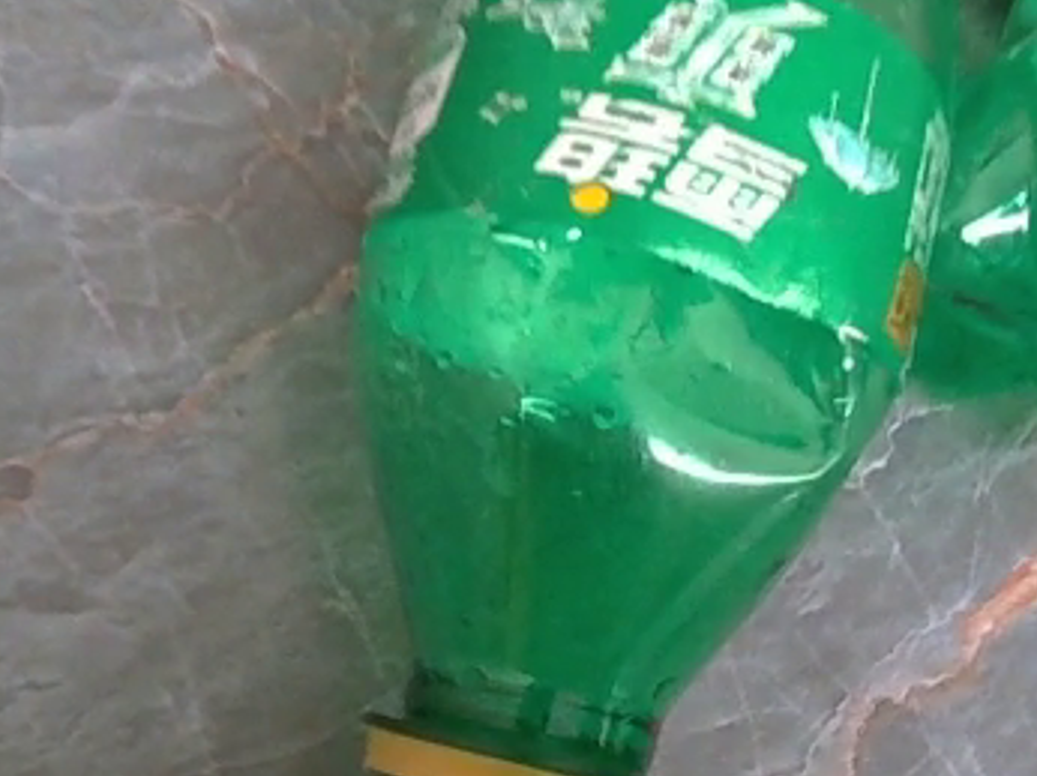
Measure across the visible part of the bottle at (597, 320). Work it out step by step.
Physical size ~ 5.3 cm
Endpoints: (361, 273), (899, 380)
Size in pixels = sqrt((899 - 361)**2 + (380 - 273)**2) = 549 px
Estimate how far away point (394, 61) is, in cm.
16.1
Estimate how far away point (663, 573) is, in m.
0.108
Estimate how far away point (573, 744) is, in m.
0.109
